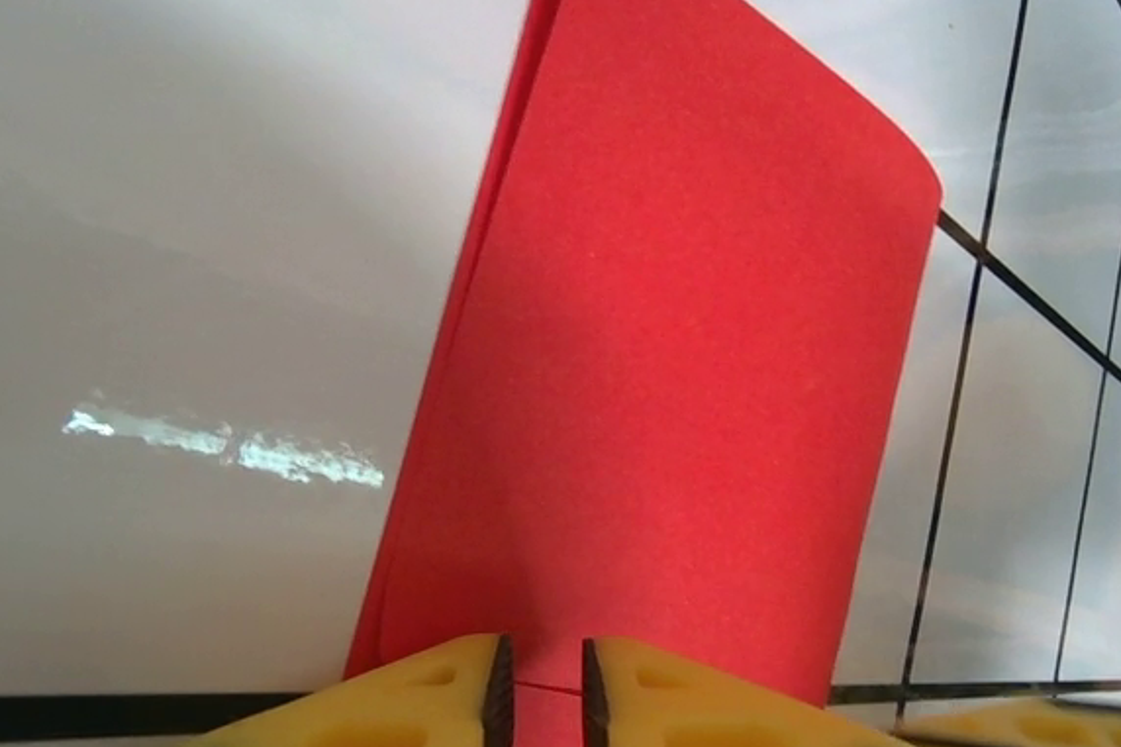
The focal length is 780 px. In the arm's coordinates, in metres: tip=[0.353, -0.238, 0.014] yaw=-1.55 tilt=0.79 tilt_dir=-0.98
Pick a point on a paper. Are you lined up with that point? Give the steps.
Paper: pixel (679, 365)
Going straight down, the gripper lands at: (513, 653)
Gap right in the image: about 0.031 m
Gap up in the image: about 0.036 m
Image right, in the arm's axes = (cos(yaw), sin(yaw)) = (cos(-1.55), sin(-1.55)) = (0.021, -1.000)
Image up, in the arm's axes = (-sin(yaw), cos(yaw)) = (1.000, 0.021)
Move = gap right * image right + gap up * image up = 0.031 * (0.021, -1.000) + 0.036 * (1.000, 0.021) = (0.037, -0.030) m
Target = tip + move = (0.353, -0.238) + (0.037, -0.030) = (0.390, -0.268) m
Length of the move = sqrt(0.037^2 + (-0.030)^2) = 0.048 m
Lined up (within 0.02 m)? 0.048 >= 0.02, so no
